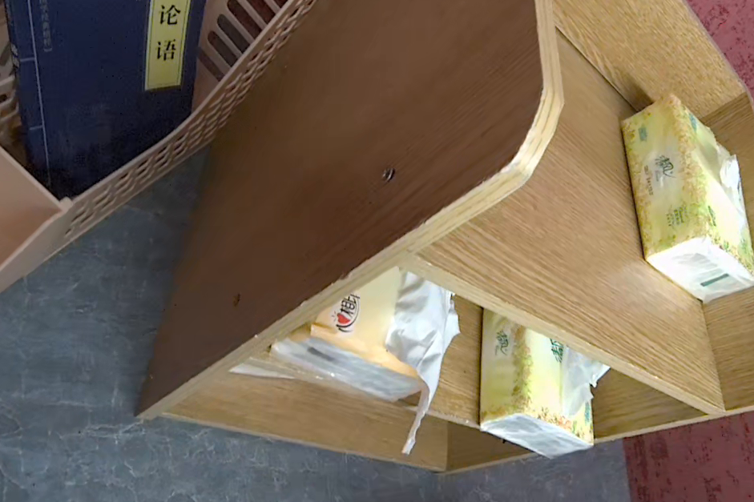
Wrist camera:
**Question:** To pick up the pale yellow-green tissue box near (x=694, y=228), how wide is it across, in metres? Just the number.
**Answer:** 0.076

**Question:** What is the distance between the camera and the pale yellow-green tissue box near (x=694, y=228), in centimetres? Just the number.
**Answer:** 36.4

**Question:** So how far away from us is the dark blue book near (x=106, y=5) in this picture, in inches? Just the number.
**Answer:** 14.4

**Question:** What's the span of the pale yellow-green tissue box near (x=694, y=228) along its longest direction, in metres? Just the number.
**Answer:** 0.150

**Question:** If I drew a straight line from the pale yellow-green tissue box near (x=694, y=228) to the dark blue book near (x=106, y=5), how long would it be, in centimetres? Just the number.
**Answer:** 42.2

